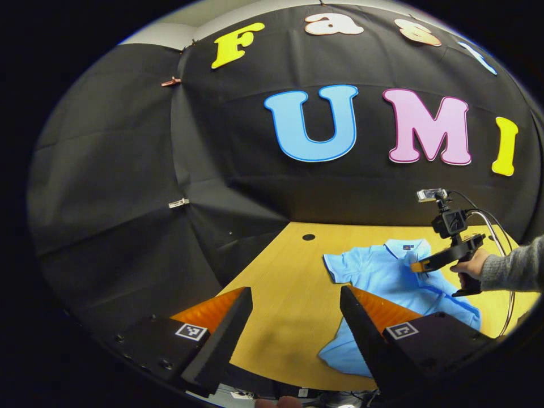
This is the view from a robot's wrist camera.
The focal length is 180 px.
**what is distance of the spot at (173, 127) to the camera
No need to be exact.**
about 25 inches

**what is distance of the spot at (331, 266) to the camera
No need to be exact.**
about 20 inches

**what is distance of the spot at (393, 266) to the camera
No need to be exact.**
about 17 inches

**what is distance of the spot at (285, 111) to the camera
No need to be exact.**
about 23 inches

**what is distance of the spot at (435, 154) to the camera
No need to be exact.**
about 17 inches

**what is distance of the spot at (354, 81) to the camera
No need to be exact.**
about 18 inches

